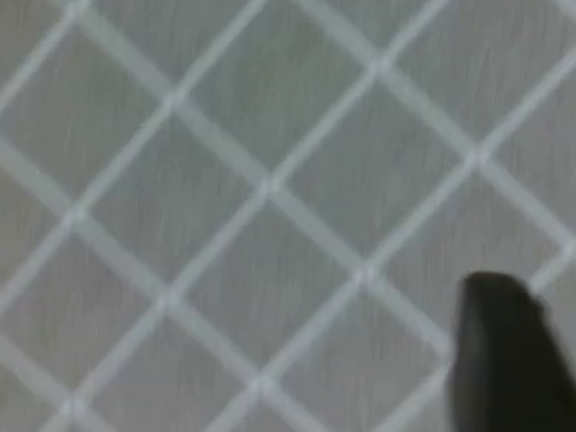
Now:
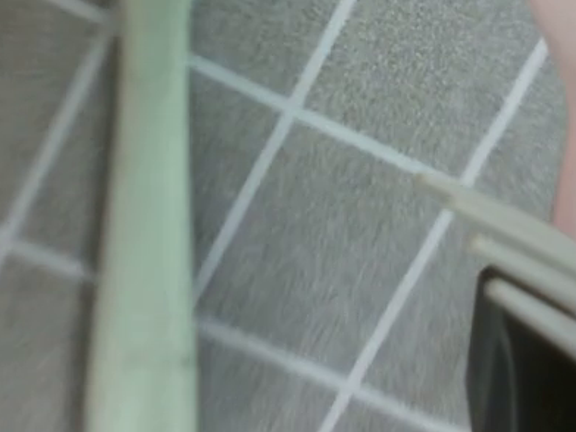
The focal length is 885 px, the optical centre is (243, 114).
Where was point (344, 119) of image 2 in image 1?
out of view
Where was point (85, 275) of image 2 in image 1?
out of view
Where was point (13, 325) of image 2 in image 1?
out of view
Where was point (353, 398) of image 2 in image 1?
out of view
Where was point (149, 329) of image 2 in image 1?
out of view
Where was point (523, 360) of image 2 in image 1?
on the gripper
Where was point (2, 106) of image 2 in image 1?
out of view
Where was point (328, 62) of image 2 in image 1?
out of view
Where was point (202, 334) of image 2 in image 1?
out of view
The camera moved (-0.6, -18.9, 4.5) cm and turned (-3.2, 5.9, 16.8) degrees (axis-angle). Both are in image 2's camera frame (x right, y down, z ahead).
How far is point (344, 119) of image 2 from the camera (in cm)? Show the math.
In image 1: out of view, so can't triangulate
Depth ≈ 17.6 cm
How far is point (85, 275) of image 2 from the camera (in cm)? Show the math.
In image 1: out of view, so can't triangulate
Depth ≈ 17.9 cm
